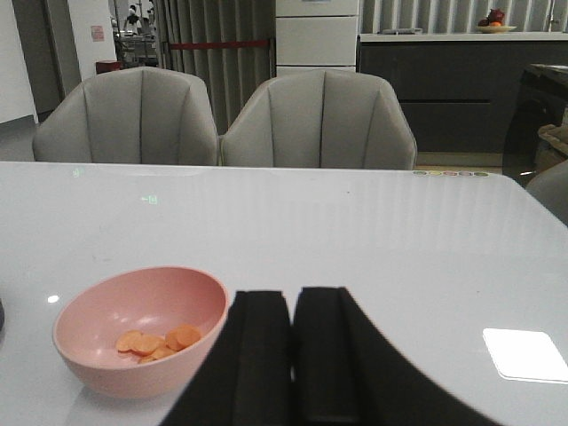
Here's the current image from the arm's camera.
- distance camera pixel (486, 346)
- roughly 15.6 inches
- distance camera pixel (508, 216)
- roughly 26.0 inches
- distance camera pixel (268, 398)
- roughly 3.0 inches
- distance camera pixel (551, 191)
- roughly 28.8 inches
